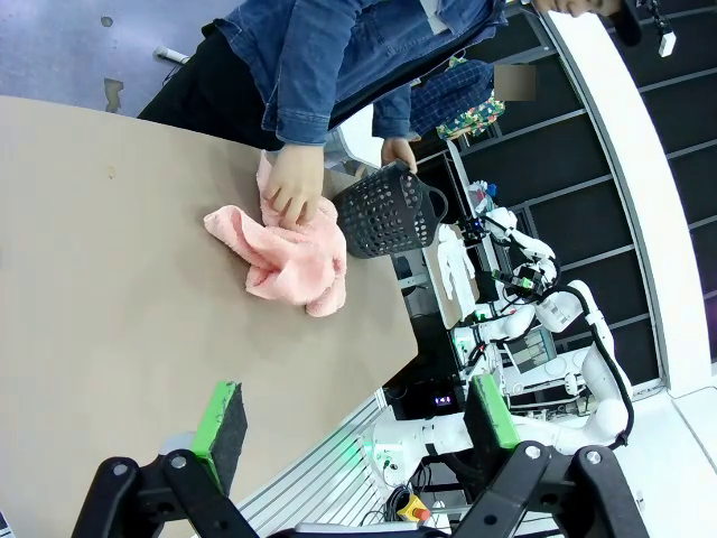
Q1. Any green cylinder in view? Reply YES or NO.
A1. NO

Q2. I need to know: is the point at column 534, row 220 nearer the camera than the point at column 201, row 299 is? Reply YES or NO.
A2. NO

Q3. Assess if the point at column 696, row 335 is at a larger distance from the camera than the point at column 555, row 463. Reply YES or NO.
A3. YES

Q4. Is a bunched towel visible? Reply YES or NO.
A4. YES

